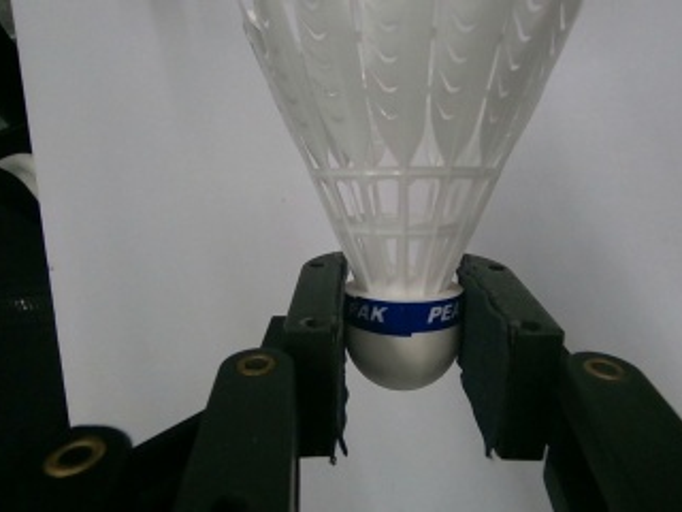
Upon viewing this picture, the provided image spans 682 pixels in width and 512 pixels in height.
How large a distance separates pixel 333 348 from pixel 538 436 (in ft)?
0.12

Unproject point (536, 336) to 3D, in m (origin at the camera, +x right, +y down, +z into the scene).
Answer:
(0.030, 0.012, 0.069)

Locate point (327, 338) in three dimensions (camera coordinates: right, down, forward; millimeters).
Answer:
(-2, 13, 72)

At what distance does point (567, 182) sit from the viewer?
23.2 centimetres

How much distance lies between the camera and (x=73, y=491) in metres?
0.05

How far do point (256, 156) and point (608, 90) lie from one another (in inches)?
7.63

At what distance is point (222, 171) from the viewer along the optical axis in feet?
0.84

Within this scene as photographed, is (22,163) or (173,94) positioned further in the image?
(22,163)

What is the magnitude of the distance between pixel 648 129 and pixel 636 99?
19 mm

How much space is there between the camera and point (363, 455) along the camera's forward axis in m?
0.21

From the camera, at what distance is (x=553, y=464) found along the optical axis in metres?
0.07

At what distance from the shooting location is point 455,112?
60 mm

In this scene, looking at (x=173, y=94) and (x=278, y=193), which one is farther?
(x=173, y=94)

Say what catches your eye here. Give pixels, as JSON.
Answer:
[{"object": "white plastic shuttlecock", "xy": [406, 161]}]

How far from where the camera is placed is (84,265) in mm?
251

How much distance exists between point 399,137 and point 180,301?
20.2cm

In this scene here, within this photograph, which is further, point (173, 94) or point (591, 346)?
point (173, 94)

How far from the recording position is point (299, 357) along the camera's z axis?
0.07m
